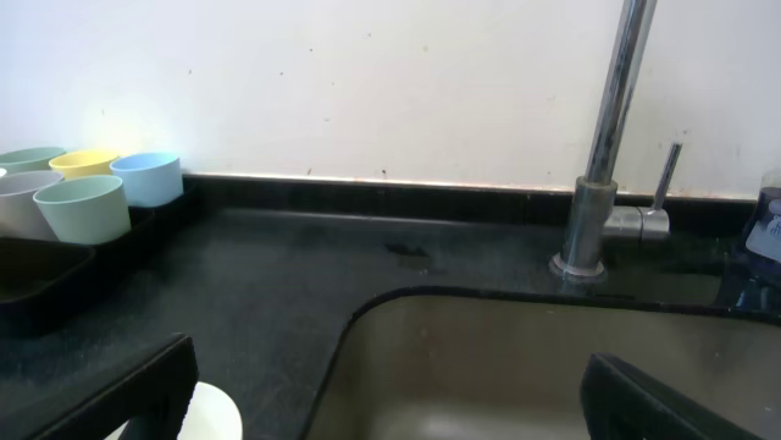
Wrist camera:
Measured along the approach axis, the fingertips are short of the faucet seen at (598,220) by 0.275 metres.
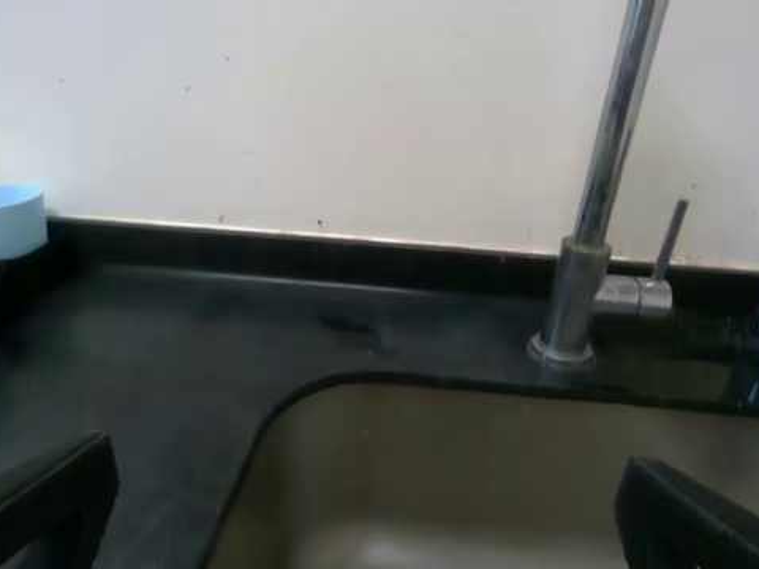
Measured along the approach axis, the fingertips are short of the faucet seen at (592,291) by 0.284 metres.
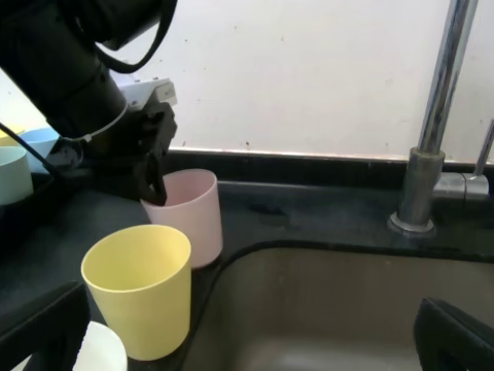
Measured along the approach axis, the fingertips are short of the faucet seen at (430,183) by 0.275 metres.
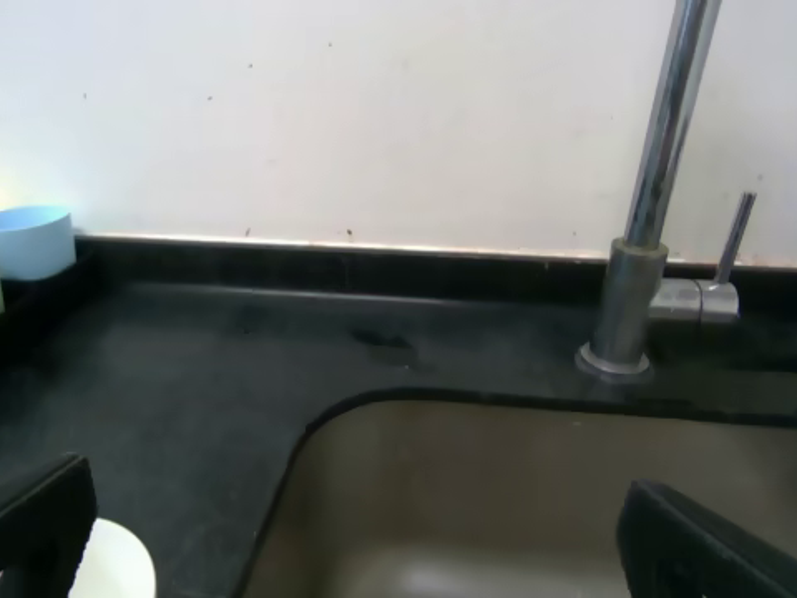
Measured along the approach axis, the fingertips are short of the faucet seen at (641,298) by 0.275 metres.
